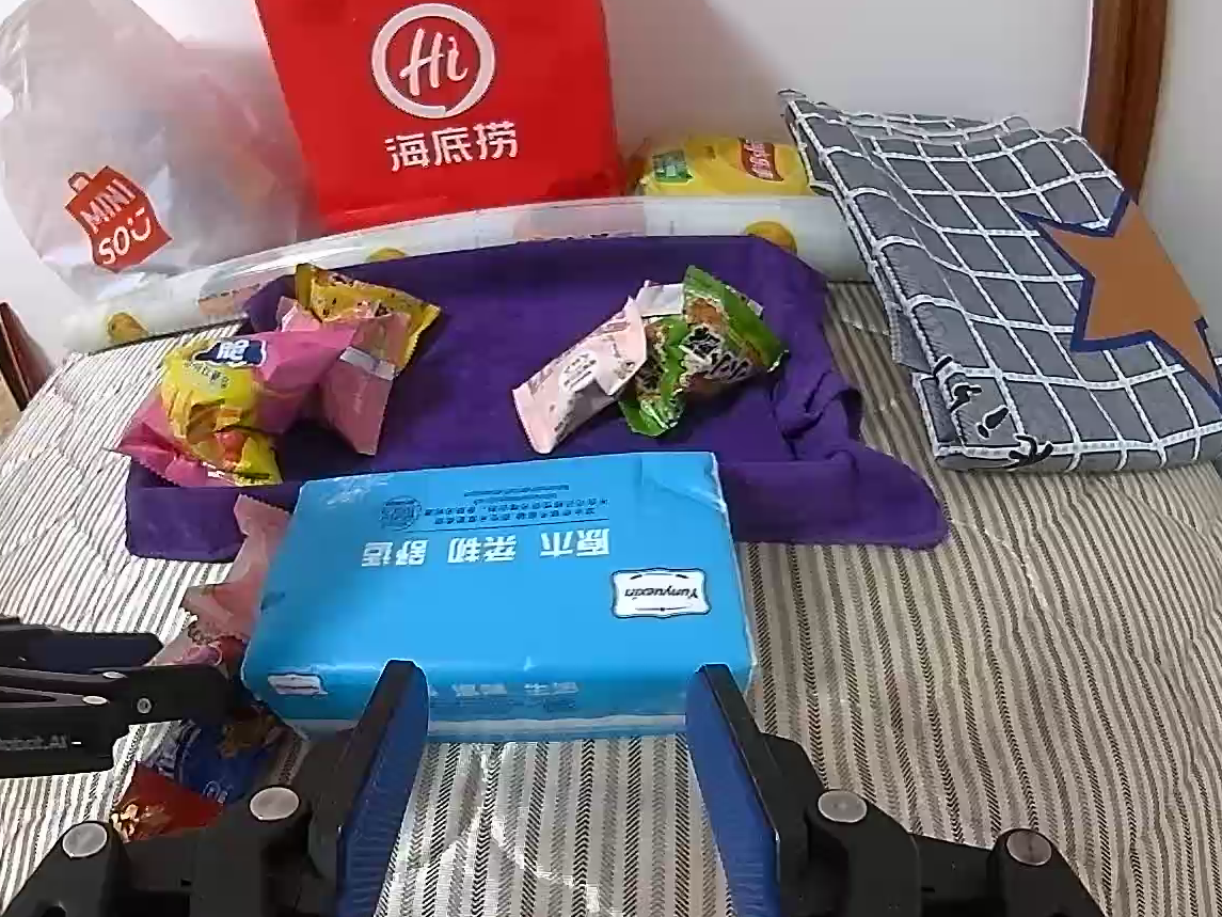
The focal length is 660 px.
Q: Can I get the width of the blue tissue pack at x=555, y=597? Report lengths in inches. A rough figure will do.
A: 4
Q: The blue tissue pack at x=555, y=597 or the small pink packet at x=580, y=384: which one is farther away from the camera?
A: small pink packet
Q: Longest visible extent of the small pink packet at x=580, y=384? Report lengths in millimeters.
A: 73
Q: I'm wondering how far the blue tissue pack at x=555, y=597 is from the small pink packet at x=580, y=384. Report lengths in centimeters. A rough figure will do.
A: 14
